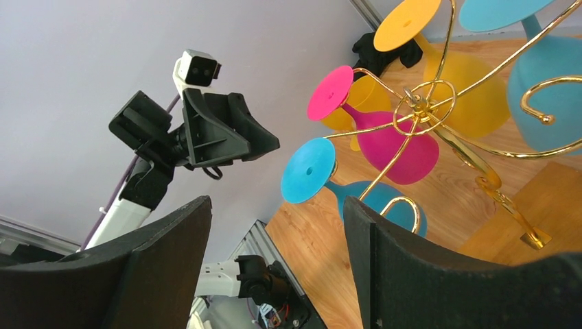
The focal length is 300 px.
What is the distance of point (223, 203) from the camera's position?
91.0 centimetres

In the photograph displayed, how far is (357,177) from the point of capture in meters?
0.735

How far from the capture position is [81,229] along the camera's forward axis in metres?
0.774

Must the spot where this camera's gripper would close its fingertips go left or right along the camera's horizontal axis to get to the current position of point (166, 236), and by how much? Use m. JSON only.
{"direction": "left", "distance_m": 0.033}

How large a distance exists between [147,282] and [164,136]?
0.377m

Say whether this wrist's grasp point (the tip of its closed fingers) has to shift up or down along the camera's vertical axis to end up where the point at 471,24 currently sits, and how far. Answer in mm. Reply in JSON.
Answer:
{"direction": "up", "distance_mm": 126}

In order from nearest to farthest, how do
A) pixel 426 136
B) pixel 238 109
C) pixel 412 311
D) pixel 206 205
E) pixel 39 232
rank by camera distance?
pixel 412 311, pixel 206 205, pixel 426 136, pixel 238 109, pixel 39 232

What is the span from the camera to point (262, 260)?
667mm

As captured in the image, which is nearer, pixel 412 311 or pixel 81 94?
pixel 412 311

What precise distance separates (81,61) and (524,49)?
795 millimetres

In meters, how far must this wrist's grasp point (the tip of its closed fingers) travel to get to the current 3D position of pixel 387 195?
0.221

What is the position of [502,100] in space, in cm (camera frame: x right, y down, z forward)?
(23.9, -7.0, 32.6)

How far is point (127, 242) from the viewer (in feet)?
0.278

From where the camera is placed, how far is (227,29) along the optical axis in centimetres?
75.8

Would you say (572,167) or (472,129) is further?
(572,167)

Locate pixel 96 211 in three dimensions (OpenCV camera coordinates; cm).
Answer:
(-50.7, 12.9, 77.3)

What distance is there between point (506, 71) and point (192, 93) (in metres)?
0.596

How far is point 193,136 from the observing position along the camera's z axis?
363 mm

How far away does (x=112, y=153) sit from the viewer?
2.446 feet

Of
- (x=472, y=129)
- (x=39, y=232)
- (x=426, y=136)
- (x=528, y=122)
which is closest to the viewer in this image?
(x=528, y=122)

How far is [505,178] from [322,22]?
2.047ft

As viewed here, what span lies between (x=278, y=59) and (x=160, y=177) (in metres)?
0.527

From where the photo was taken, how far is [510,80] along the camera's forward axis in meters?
0.266

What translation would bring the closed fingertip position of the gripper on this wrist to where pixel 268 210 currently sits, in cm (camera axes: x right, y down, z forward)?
(-6.1, 13.8, 83.2)

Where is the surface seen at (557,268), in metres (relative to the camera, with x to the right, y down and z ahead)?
(0.032, 0.013, 0.035)

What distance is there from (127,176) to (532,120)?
20.38 inches

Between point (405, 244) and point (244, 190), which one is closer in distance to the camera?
point (405, 244)
